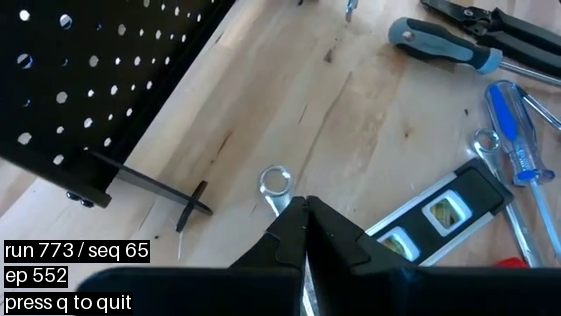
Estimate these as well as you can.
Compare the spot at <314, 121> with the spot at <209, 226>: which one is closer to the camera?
The spot at <209, 226>
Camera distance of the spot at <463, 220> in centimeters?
19.6 centimeters
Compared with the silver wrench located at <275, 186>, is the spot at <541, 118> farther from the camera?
Yes
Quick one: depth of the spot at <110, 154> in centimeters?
18.0 centimeters
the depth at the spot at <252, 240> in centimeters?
19.6 centimeters
